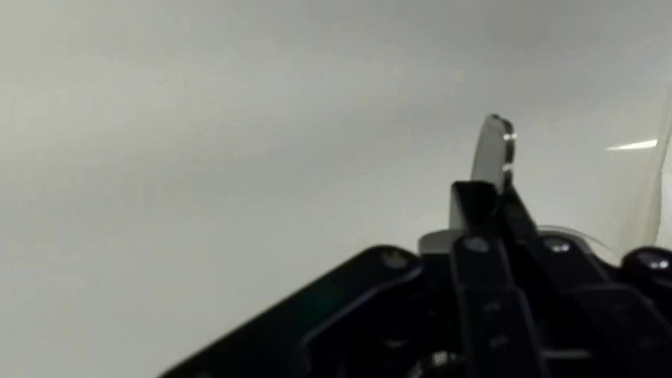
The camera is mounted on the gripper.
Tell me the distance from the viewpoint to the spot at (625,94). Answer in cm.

Approximately 36.8 cm.

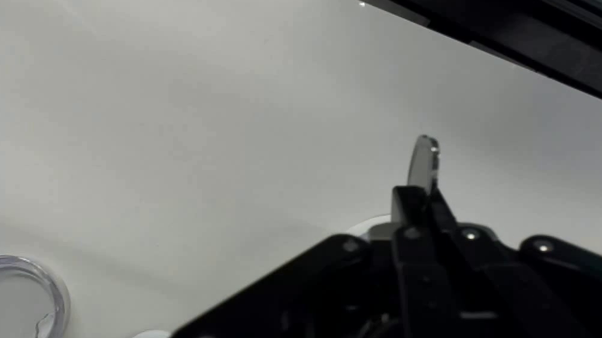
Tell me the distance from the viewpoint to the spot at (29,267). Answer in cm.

Approximately 31.1 cm.

